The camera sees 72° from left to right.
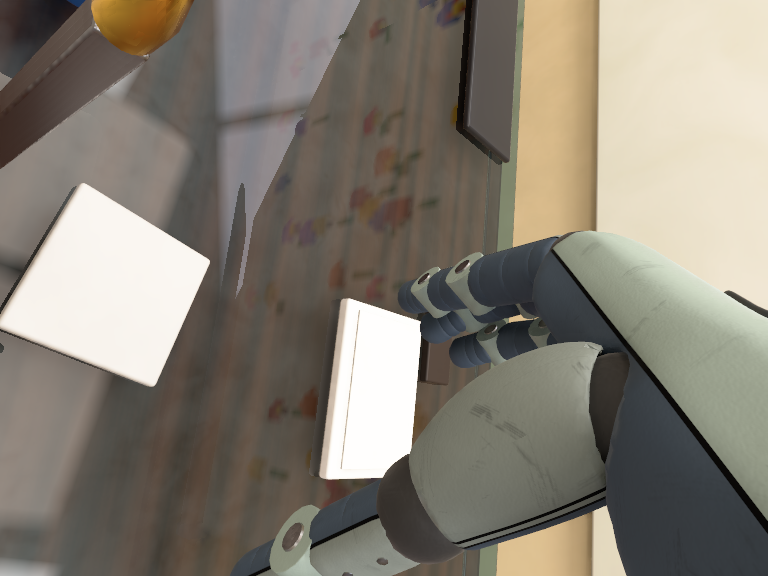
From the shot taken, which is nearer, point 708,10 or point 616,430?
point 616,430

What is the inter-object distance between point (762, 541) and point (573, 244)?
0.225 feet

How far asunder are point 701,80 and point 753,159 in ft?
0.969

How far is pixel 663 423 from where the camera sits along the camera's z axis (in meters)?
0.063

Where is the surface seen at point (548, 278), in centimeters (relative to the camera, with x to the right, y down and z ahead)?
(3.3, -0.2, 10.6)

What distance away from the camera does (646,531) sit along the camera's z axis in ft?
0.205

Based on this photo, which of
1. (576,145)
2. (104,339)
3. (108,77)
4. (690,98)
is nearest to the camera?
(108,77)

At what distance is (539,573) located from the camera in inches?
60.19

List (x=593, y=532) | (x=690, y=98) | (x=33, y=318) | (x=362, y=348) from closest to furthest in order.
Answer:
(x=33, y=318) < (x=362, y=348) < (x=593, y=532) < (x=690, y=98)

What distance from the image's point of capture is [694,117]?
1.506m

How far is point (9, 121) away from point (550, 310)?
0.861 ft

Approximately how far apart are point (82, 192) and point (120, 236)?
0.038m

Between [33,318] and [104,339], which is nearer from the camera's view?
[33,318]

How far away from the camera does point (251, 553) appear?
11.5 cm

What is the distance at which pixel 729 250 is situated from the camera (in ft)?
4.494

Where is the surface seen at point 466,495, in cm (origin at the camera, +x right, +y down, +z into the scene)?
(1.3, 3.2, 8.2)

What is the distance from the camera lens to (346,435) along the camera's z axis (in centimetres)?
52.9

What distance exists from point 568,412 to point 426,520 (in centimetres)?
3.1

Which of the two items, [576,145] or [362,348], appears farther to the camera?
[576,145]

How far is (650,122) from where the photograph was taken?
1.584m

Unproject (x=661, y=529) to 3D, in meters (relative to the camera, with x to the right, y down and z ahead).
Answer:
(0.031, 0.027, 0.060)

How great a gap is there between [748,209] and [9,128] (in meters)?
1.577

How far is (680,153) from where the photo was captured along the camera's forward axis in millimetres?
1507
